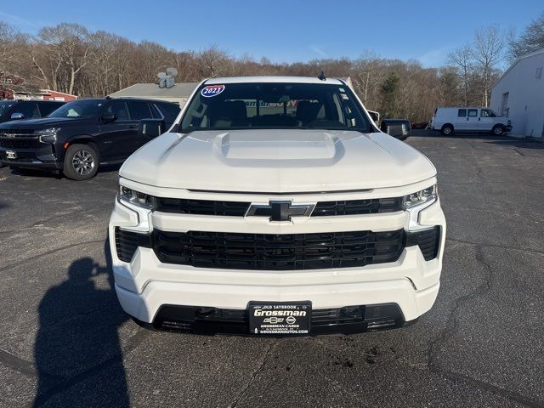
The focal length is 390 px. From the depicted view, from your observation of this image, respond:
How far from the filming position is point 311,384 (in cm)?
238

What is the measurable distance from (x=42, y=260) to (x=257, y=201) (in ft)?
11.2

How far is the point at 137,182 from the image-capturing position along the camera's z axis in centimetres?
229

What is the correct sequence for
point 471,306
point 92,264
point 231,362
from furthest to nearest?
point 92,264
point 471,306
point 231,362

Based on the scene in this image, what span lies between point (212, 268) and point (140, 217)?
0.50 m

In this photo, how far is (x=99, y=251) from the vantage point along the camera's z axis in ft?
15.0

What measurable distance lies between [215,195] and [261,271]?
1.60ft

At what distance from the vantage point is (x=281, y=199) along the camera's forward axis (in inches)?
81.5

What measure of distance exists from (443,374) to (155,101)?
1014 centimetres

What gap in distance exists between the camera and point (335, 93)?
4.07 meters

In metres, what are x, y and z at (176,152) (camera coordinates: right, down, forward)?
(-0.60, -0.32, 2.47)

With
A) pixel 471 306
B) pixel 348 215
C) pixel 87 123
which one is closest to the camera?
pixel 348 215

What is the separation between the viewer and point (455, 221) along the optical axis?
5.97m

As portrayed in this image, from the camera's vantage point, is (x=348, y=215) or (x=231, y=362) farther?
(x=231, y=362)

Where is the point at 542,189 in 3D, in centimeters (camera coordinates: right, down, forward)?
(602, -33, 873)

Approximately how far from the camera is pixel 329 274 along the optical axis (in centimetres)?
216

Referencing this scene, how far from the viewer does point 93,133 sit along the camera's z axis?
9047 mm

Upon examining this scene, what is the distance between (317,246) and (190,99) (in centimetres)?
244

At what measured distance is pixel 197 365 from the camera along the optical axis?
8.39ft

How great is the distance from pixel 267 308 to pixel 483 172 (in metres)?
11.0

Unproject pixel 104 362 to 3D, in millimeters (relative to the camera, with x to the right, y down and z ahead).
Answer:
(-1095, 1039, 2576)

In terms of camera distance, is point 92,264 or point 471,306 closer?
point 471,306
